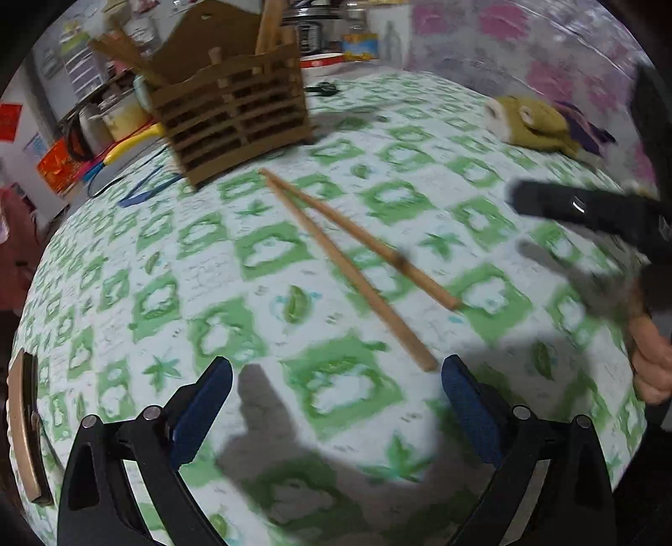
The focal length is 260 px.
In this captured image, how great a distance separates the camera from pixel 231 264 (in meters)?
0.156

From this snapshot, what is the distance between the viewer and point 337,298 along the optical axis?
13.6cm

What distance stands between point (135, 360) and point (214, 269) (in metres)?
0.081

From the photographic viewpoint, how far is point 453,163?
197mm

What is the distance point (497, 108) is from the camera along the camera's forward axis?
22.3 cm

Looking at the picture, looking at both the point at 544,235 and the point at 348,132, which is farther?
the point at 348,132

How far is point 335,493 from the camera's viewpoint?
81 mm

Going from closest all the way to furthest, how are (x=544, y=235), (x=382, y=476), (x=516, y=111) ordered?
(x=382, y=476)
(x=544, y=235)
(x=516, y=111)

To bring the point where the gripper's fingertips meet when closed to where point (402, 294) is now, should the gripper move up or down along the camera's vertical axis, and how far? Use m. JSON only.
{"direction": "up", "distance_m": 0.030}

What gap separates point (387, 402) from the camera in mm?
104

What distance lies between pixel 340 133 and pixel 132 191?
0.283m

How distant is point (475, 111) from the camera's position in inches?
11.33

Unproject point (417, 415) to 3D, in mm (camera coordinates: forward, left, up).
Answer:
(98, -35, -56)

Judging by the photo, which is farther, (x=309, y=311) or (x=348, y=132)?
(x=348, y=132)

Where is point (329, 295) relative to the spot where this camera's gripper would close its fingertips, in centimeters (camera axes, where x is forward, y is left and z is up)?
(0.7, 0.4, 3.0)

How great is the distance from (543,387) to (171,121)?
1.063ft

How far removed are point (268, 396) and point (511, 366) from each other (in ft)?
0.393

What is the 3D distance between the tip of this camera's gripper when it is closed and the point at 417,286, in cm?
5.6

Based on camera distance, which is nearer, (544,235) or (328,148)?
(544,235)

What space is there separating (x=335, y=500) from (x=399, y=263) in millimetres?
126

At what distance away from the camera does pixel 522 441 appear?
5.0 cm

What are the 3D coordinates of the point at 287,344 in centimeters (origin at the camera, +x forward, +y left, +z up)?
(12.4, 2.5, -2.9)

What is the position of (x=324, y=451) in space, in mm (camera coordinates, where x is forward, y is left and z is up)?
(93, 5, -70)

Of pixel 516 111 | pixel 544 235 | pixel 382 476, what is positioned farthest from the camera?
pixel 516 111

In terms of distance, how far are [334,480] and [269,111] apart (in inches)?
10.89

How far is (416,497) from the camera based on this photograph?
7.6 centimetres

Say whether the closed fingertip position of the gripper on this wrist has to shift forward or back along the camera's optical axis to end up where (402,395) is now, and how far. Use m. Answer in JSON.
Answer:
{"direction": "back", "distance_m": 0.026}
